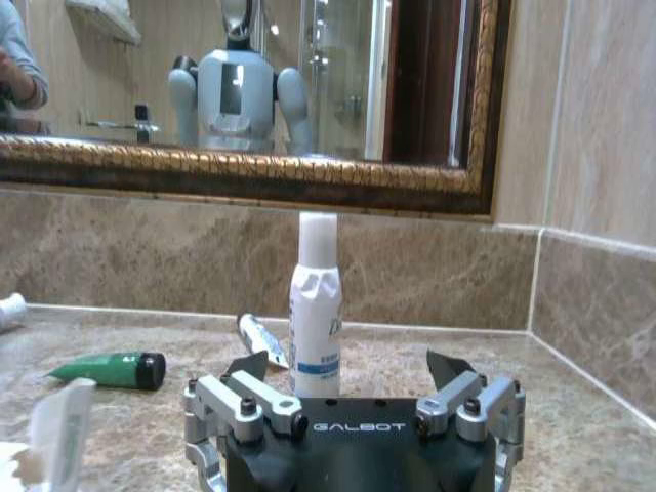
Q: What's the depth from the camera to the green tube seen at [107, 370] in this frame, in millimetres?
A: Approximately 309 millimetres.
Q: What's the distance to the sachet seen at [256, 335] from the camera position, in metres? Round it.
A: Approximately 0.39 metres.
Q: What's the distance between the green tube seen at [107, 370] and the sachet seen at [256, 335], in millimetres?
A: Approximately 148 millimetres.
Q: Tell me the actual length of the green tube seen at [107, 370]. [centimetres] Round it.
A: Approximately 10 centimetres.
